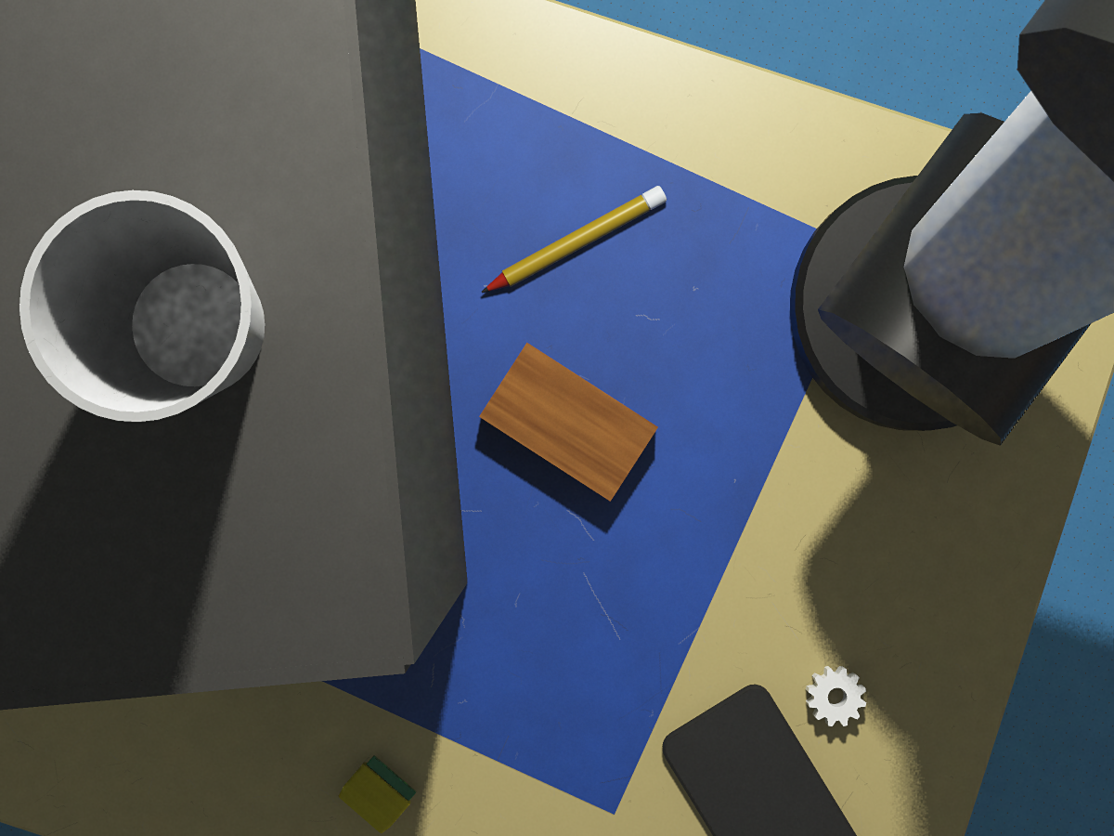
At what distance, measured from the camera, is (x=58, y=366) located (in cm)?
67.1

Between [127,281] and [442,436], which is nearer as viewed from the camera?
[127,281]

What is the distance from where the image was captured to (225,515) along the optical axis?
770 millimetres

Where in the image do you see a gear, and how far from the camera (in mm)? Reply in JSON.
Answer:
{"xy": [845, 704], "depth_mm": 1214}

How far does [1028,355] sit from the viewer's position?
989mm

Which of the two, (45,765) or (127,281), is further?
(45,765)

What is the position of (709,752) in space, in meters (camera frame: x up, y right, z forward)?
(-0.187, 0.085, 1.220)

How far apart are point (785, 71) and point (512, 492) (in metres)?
0.84

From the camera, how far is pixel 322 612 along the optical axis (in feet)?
2.53

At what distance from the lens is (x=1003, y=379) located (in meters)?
0.99

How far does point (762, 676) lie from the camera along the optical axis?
1229 millimetres

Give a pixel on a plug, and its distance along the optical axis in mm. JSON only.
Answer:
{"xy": [377, 794], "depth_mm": 1217}

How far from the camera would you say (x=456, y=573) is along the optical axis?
111.4 centimetres

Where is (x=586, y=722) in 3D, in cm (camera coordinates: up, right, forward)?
(-17.1, 1.6, 122.8)

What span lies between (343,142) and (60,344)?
0.14 metres

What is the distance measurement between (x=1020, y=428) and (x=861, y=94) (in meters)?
0.78

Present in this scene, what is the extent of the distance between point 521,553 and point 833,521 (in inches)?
6.96

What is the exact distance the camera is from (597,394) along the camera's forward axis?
3.945 ft

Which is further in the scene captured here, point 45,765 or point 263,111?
point 45,765
